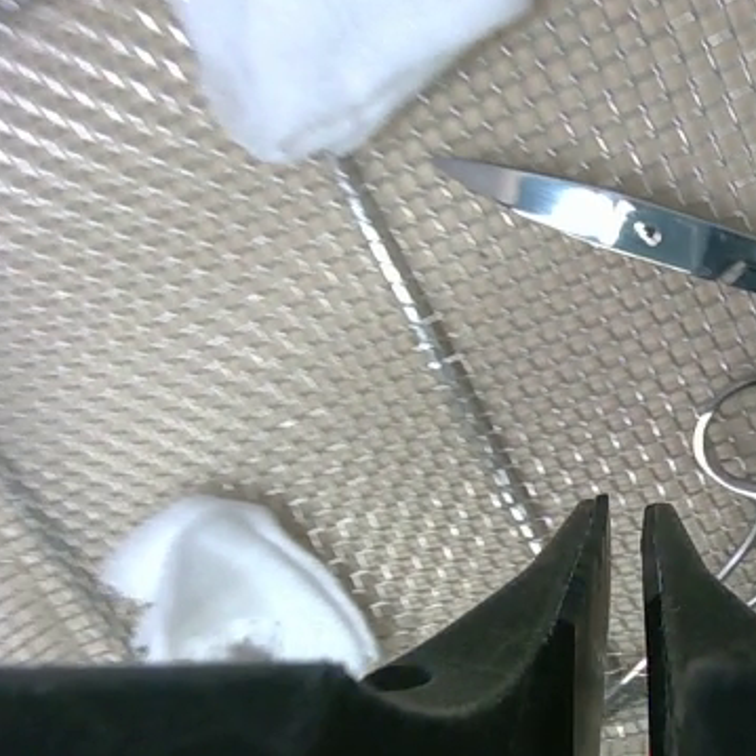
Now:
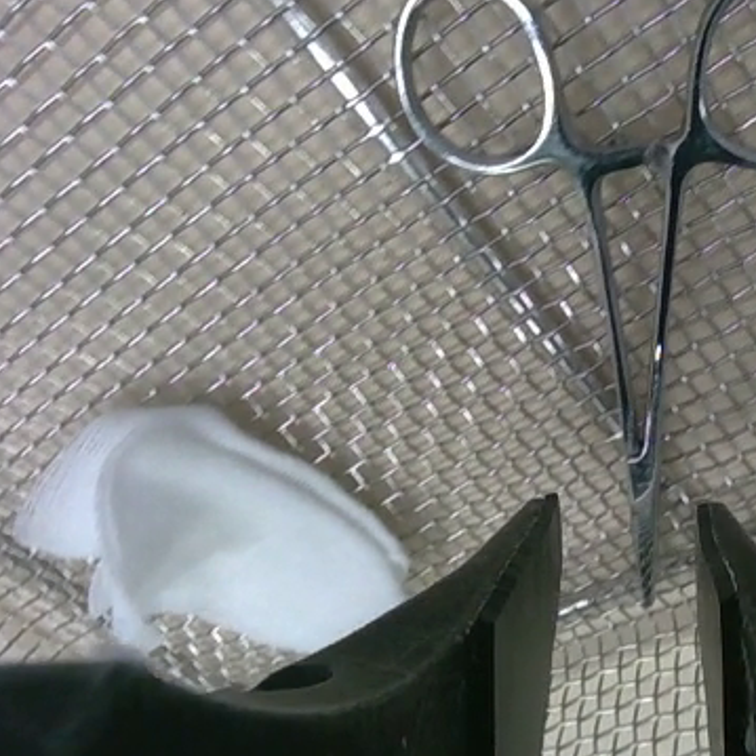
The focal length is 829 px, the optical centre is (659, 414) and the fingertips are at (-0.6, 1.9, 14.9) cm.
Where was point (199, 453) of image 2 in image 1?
[248, 540]
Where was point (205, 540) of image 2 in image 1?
[232, 606]
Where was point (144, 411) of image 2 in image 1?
[218, 500]
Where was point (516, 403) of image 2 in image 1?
[485, 551]
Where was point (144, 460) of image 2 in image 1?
[208, 536]
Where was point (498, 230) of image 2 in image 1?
[494, 426]
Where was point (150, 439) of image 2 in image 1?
[217, 521]
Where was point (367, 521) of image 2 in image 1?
[355, 619]
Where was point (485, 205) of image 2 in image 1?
[488, 407]
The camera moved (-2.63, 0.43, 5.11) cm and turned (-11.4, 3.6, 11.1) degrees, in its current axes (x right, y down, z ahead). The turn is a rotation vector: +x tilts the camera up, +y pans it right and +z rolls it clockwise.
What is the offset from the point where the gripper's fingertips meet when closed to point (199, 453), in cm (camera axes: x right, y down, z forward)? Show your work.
In image 1: (248, 540)
Lens distortion: small
Corrected for the turn = (248, 540) rotated by (11.4, -3.6, -11.1) degrees = (207, 459)
Shift in x = 207 - 199 = 8 px, too small to triangulate
Depth: about 15.7 cm
Right of the camera = (x - centre x) * depth / focal length = (199 - 659) * 15.7 / 829 = -8.7 cm
Down from the camera = (y - centre y) * depth / focal length = (453 - 414) * 15.7 / 829 = 0.7 cm
From the fingertips = (right, down, depth) - fingertips = (-8.7, 0.7, 15.7) - (-0.6, 1.9, 14.9) = (-8.1, -1.2, 0.8) cm
Would closing now pinch that exact spot? no
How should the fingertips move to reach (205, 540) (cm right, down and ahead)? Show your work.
In image 1: (232, 606)
Lens distortion: small, but there's too little parallax to triangulate reliably
Depth: about 17.0 cm
Right of the camera = (x - centre x) * depth / focal length = (205 - 659) * 17.0 / 829 = -9.3 cm
Down from the camera = (y - centre y) * depth / focal length = (540 - 414) * 17.0 / 829 = 2.6 cm
From the fingertips = (right, down, depth) - fingertips = (-9.3, 2.6, 17.0) - (-0.6, 1.9, 14.9) = (-8.7, 0.7, 2.1) cm
Would closing now pinch that exact spot? no
